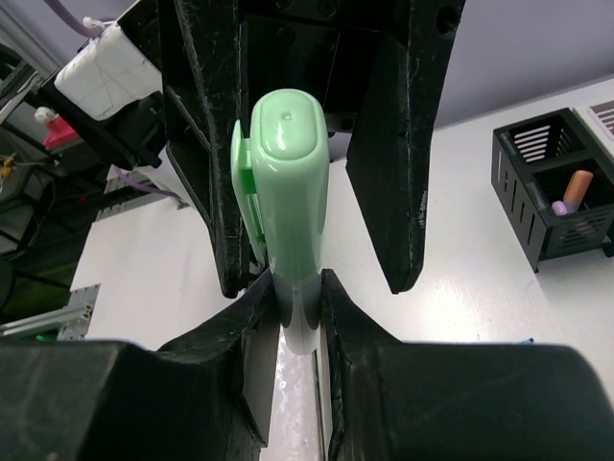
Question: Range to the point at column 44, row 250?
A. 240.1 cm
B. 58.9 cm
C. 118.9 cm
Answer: A

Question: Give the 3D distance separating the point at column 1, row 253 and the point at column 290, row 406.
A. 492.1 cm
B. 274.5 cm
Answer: B

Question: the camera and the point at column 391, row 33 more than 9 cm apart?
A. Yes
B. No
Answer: A

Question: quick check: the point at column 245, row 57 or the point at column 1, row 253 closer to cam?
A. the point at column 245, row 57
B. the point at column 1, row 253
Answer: A

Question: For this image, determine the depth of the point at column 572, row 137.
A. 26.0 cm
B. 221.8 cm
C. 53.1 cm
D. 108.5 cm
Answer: C

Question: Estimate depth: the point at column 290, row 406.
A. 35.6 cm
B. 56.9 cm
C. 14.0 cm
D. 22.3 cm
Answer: B

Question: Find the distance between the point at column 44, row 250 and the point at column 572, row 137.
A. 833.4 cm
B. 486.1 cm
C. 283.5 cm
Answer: C

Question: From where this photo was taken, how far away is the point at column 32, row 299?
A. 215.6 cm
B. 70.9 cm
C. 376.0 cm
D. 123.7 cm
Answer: A

